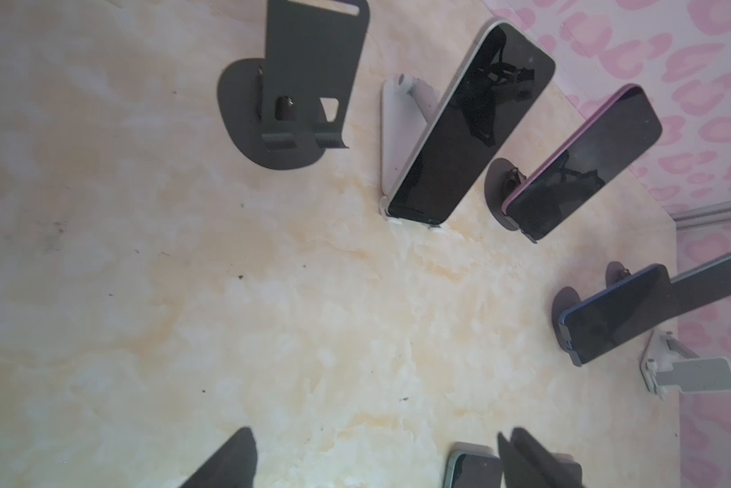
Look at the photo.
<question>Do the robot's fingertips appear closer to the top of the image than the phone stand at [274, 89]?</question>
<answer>No.</answer>
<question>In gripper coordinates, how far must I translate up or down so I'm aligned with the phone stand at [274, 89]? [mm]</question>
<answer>You'd move 97 millimetres up.</answer>
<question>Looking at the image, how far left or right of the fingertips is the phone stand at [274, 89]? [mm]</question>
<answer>From here, 58 millimetres to the left.</answer>
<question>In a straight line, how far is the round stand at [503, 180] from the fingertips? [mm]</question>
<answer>I estimate 365 millimetres.</answer>
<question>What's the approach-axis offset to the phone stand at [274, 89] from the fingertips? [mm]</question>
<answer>143 millimetres forward.</answer>
